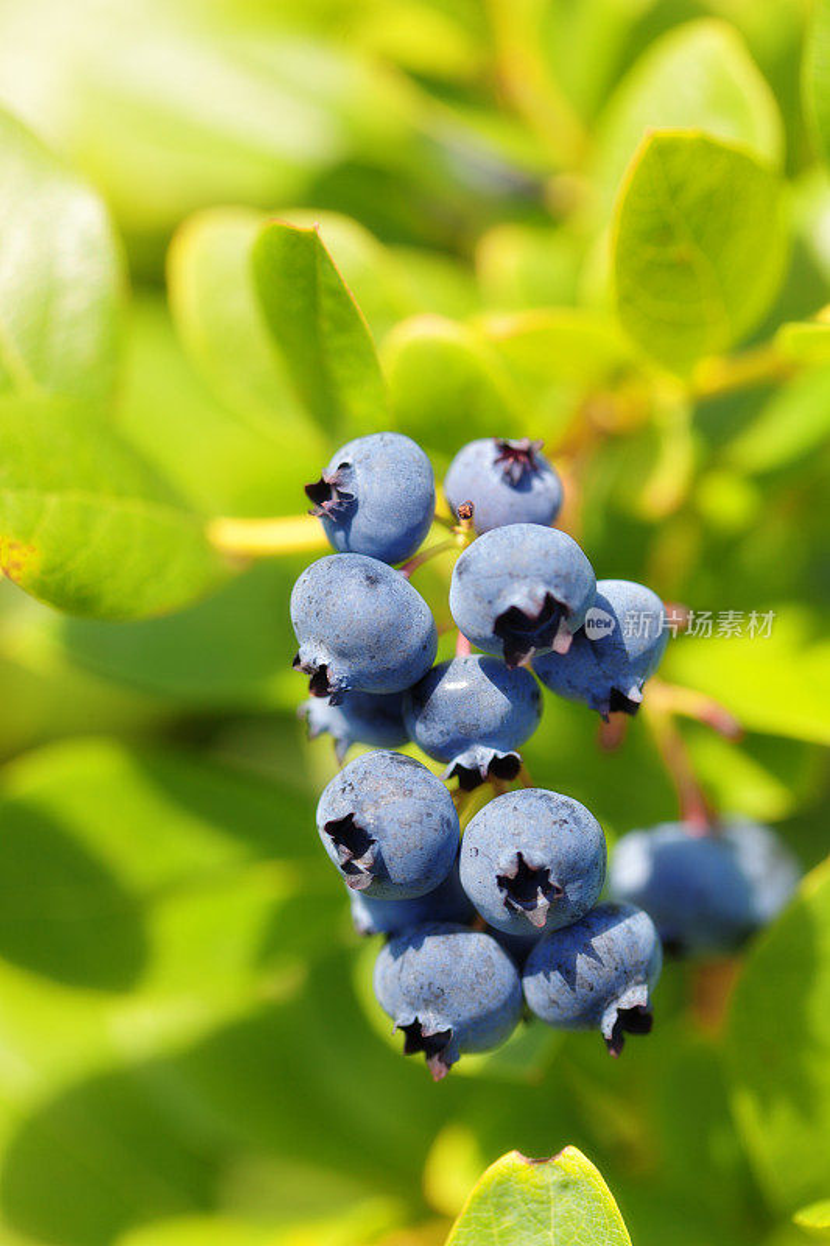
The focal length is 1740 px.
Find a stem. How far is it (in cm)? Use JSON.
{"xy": [681, 771], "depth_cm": 21.7}
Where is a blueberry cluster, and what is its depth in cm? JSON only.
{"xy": [478, 723], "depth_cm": 16.8}
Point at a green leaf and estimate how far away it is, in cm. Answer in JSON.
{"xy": [695, 246], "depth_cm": 19.7}
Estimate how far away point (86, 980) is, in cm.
22.8
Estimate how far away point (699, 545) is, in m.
0.236
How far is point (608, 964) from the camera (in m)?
0.172
